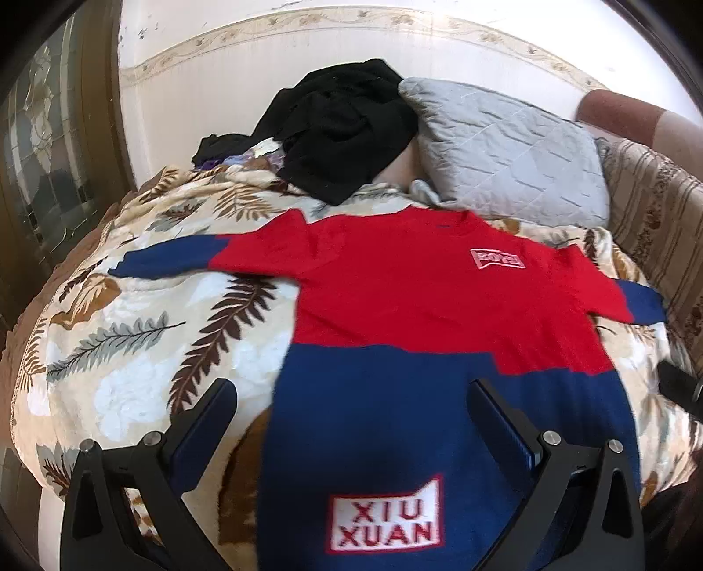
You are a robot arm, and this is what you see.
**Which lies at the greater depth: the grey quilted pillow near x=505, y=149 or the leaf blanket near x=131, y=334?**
The grey quilted pillow.

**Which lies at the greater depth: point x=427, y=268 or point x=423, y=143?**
Point x=423, y=143.

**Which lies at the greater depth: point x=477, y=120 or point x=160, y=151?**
Point x=160, y=151.

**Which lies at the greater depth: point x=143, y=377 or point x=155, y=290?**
Point x=155, y=290.

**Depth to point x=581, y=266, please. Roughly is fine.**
0.35 m.

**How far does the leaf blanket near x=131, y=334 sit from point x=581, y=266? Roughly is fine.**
0.68 m.

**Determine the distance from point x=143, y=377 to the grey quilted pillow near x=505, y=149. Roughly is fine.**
0.70 m.

